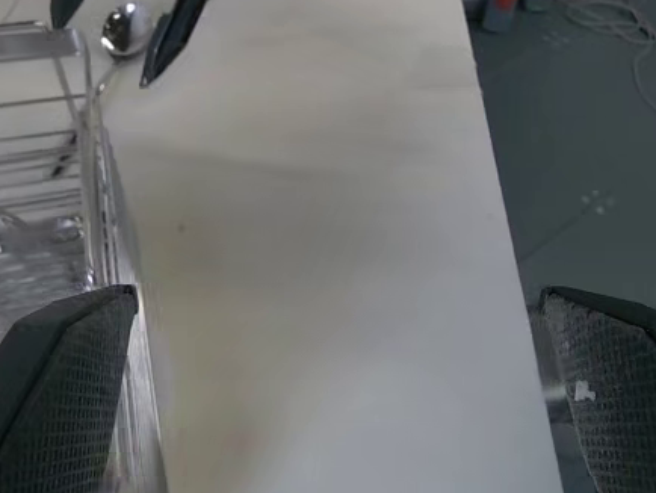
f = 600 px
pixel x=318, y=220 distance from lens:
374 millimetres
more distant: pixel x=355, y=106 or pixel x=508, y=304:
Pixel x=355, y=106
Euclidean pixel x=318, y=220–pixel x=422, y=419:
138 millimetres
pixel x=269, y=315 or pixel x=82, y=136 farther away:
Pixel x=269, y=315
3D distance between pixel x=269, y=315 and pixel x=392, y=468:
102 millimetres
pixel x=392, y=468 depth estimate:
283 millimetres
